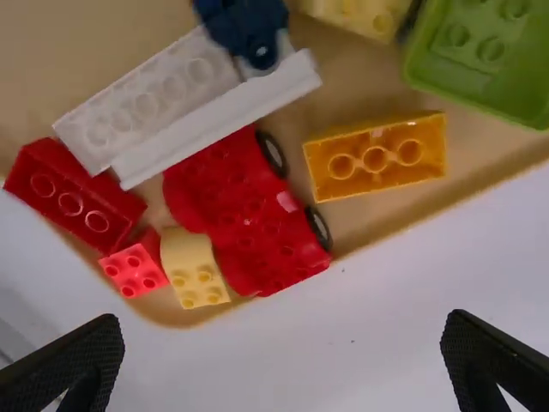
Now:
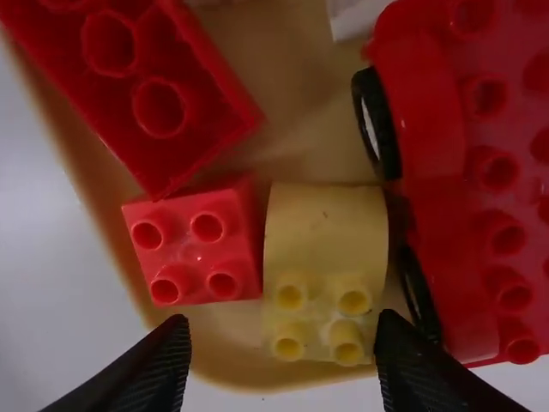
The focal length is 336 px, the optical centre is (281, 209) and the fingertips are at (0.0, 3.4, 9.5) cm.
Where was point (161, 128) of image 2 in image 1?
[100, 228]
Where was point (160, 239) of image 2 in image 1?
[117, 271]
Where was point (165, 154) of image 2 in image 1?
[106, 237]
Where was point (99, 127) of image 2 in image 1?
[76, 234]
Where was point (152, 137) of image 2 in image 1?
[98, 232]
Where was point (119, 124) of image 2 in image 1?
[84, 230]
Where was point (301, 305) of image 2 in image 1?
[185, 284]
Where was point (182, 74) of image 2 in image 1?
[101, 207]
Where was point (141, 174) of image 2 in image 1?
[99, 247]
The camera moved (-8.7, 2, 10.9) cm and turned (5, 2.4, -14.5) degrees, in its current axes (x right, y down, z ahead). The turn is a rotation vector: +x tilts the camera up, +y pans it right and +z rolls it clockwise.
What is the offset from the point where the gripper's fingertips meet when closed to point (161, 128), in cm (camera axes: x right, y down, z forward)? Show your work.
In image 1: (100, 228)
Lens distortion: small
Without the rotation = (100, 228) rotated by (-5, -2.4, 14.5) degrees = (78, 209)
Shift in x = 78 − 161 = -83 px
Pixels from centre = 78 − 281 = -203 px
Depth = (focal length × move right − pixels from centre × move ahead) ÷ shift = (336 × (-8.7) − (-203) × 10.9) ÷ (-83) = (-2923.2 − (-2212.7)) ÷ (-83) = -710.5 ÷ (-83) = 8.6 cm
Right of the camera = (x − centre x) × depth ÷ focal length = (161 − 281) × 8.6 ÷ 336 = -3.1 cm
Down from the camera = (y − centre y) × depth ÷ focal length = (128 − 209) × 8.6 ÷ 336 = -2.1 cm
Offset = (right, down, depth) − fingertips = (-3.1, -2.1, 8.6) − (0.0, 3.4, 9.5) = (-3.1, -5.5, -0.9) cm
Is that point where the fingertips would close? no
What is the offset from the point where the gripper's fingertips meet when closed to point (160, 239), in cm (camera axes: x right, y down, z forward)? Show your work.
In image 1: (117, 271)
Lens distortion: small
Without the rotation = (117, 271) rotated by (-5, -2.4, 14.5) degrees = (82, 256)
Shift in x = 82 − 160 = -78 px
Pixels from centre = 82 − 281 = -199 px
Depth = (focal length × move right − pixels from centre × move ahead) ÷ shift = (336 × (-8.7) − (-199) × 10.9) ÷ (-78) = (-2923.2 − (-2169.1)) ÷ (-78) = -754.1 ÷ (-78) = 9.7 cm
Right of the camera = (x − centre x) × depth ÷ focal length = (160 − 281) × 9.7 ÷ 336 = -3.5 cm
Down from the camera = (y − centre y) × depth ÷ focal length = (239 − 209) × 9.7 ÷ 336 = 0.9 cm
Offset = (right, down, depth) − fingertips = (-3.5, 0.9, 9.7) − (0.0, 3.4, 9.5) = (-3.5, -2.5, 0.2) cm
Is that point where the fingertips would close? no
